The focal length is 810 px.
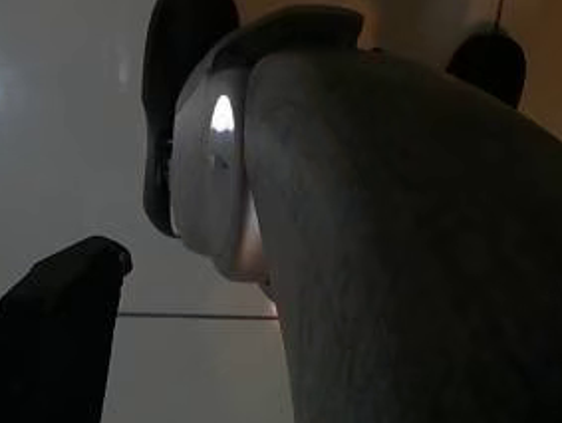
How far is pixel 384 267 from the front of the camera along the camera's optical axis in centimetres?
13.5

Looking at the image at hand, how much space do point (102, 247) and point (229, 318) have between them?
572 mm

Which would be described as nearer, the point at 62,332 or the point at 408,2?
the point at 62,332

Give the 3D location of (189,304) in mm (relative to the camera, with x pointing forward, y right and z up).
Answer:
(660, -73, -74)

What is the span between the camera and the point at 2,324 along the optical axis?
0.086 m

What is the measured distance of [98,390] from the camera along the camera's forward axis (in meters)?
0.104

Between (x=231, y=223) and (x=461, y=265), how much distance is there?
0.151 m

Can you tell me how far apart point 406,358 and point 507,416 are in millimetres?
18

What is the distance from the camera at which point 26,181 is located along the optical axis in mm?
598

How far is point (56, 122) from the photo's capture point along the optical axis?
588 mm

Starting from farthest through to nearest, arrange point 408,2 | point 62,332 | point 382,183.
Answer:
point 408,2 → point 382,183 → point 62,332

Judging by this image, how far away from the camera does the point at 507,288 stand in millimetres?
122

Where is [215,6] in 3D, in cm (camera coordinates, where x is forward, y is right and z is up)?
(56.7, -4.6, 14.5)

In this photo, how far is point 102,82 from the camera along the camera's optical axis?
0.585m

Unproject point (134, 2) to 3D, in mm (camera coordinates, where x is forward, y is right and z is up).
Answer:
(570, -104, 148)

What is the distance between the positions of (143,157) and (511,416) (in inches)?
20.72

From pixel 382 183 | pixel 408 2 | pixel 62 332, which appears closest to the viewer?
pixel 62 332

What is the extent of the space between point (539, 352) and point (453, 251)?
2.3 centimetres

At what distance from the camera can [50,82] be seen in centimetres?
57.6

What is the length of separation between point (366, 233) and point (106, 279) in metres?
0.053

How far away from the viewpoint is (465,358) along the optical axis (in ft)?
0.379

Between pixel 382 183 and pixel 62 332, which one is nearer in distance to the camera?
pixel 62 332

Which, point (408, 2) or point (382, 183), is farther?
point (408, 2)
